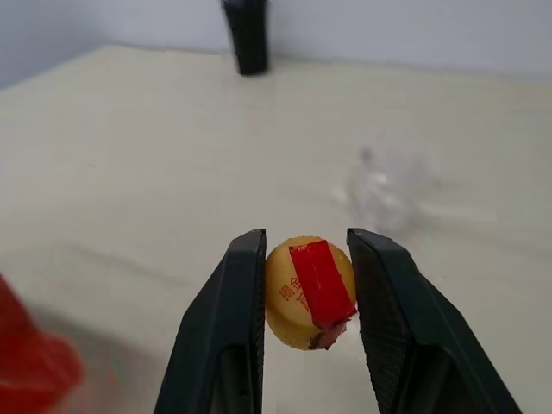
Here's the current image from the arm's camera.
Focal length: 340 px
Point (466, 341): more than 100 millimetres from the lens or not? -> no
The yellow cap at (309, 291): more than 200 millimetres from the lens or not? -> no
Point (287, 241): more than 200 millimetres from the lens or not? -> no
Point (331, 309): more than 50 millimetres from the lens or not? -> yes
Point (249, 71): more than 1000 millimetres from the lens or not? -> no
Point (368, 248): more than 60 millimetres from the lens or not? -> yes
